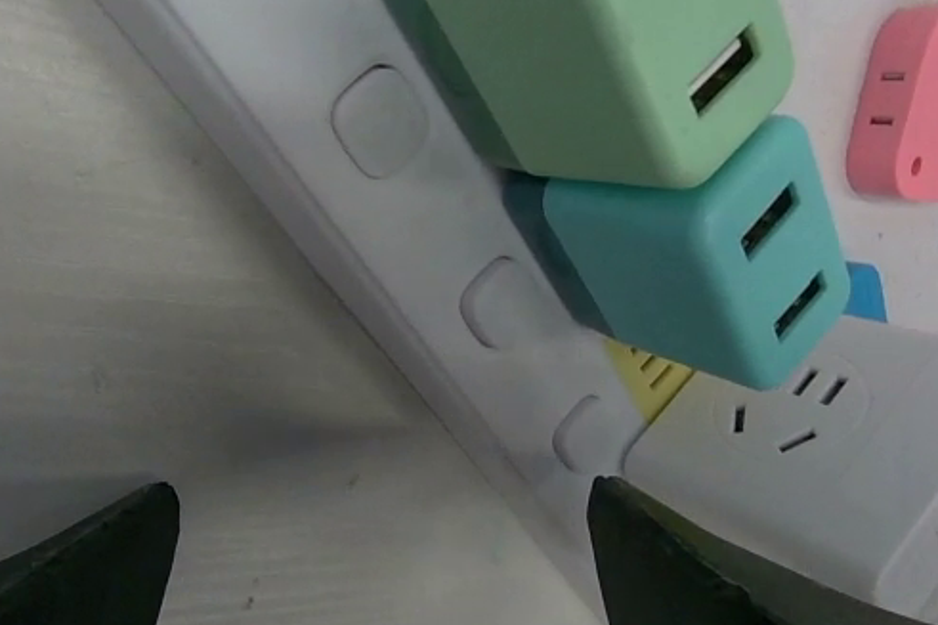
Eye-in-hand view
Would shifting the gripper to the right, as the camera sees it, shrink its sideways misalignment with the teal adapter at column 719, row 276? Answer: yes
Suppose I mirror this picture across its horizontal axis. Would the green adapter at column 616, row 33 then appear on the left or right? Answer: right
